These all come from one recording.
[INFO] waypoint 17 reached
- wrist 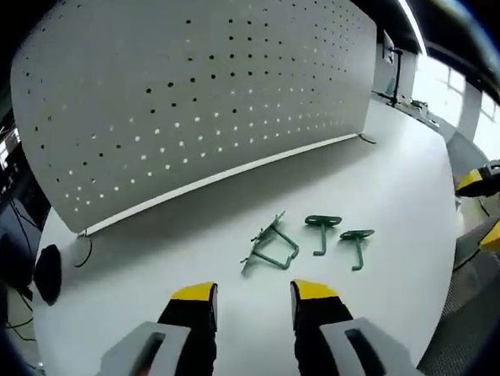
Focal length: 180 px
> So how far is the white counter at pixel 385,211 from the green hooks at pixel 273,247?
187 mm
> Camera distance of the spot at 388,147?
394 mm
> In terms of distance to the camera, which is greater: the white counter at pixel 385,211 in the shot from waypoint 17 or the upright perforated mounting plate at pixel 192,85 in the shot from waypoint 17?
the white counter
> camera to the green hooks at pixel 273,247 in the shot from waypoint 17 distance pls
179 mm
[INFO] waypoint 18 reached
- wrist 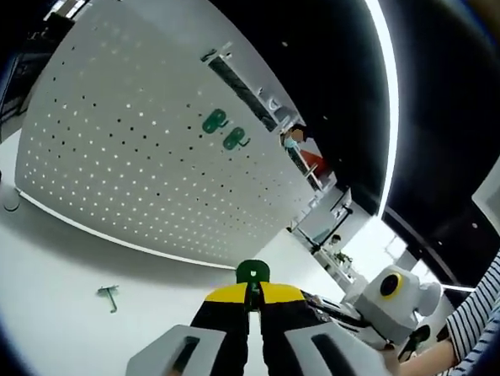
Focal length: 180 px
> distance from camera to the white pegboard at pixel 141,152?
241 mm
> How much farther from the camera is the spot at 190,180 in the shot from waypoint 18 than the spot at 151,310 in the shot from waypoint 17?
192 mm
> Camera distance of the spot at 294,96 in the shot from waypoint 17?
259 mm
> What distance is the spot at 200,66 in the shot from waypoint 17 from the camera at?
166 mm
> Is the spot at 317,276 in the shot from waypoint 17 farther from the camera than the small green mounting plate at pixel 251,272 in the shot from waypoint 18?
yes
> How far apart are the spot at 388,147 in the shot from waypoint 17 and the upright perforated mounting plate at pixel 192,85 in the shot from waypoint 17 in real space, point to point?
515 mm
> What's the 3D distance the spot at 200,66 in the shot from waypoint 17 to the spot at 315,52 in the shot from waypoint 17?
197 mm
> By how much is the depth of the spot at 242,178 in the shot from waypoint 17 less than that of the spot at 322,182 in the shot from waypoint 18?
4186 mm
